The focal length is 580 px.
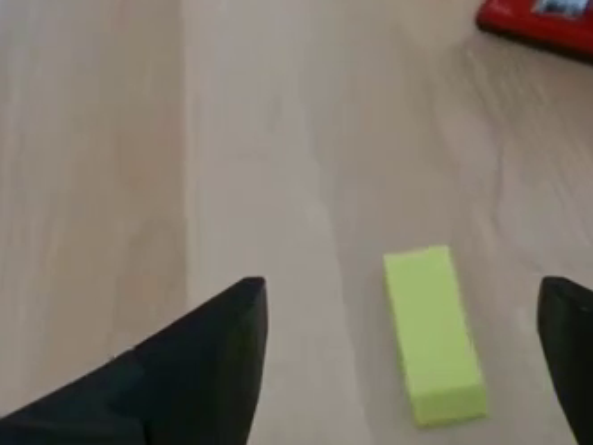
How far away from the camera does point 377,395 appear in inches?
6.10

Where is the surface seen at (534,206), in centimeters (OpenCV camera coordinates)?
(7.8, -0.5, 18.2)

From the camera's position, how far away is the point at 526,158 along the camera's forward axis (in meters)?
0.193

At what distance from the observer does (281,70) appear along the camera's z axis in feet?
0.763

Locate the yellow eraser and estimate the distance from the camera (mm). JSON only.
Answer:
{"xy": [433, 333], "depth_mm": 156}

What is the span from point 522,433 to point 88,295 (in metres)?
0.132

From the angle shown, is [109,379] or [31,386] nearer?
[109,379]

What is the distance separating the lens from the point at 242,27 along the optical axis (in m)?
0.251

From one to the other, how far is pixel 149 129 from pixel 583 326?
0.177 m

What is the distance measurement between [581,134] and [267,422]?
143mm

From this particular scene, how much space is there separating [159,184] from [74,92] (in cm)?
6.7

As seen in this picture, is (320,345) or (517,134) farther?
(517,134)

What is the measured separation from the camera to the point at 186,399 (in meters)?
0.069

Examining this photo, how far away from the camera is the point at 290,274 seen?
0.588ft

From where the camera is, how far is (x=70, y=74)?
0.247 metres

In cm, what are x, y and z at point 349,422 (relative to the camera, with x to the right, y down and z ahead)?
(1.4, 5.2, 15.2)

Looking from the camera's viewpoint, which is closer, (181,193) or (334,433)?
(334,433)

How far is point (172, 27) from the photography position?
10.11 inches
